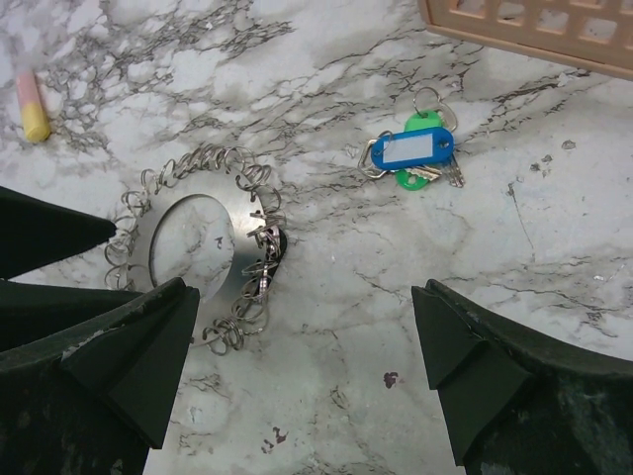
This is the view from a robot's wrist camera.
Distance from the fingertips to the blue tag seen at (410, 150): 12.0 centimeters.
